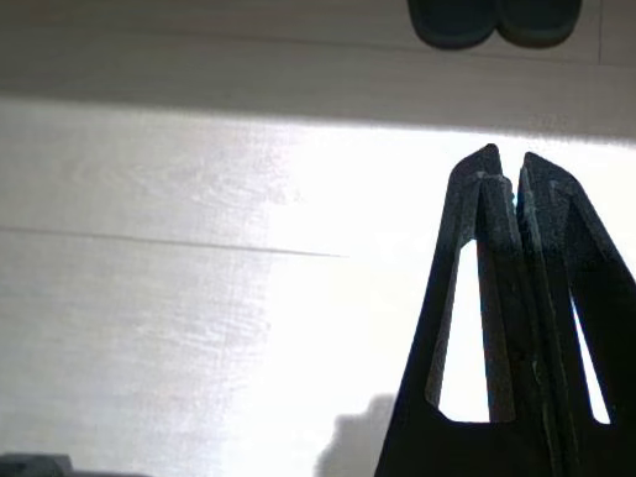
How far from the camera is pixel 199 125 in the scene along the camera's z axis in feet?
2.428

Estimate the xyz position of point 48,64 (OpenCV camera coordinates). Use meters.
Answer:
(-0.245, -0.162, 0.776)

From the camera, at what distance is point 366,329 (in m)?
0.678

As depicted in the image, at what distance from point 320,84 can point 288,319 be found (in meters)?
0.214

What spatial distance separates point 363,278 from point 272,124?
16.4 centimetres

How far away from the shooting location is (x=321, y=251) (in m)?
0.698

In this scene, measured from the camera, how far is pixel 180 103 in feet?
2.453

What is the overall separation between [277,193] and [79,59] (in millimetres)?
229

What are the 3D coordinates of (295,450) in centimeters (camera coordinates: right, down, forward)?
(-1.6, 17.2, 66.8)

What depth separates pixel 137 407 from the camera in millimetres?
696

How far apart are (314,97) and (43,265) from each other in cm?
27.6

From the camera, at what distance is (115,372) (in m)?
0.705

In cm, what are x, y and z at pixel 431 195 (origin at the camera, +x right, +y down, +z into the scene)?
(9.9, -3.8, 68.3)

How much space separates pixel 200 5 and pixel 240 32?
0.159 ft

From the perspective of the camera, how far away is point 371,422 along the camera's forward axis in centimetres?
66.3

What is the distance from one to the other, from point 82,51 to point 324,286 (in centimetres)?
32.0

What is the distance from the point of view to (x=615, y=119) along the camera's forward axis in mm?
678

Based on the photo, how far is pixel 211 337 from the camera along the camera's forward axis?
69.8 centimetres
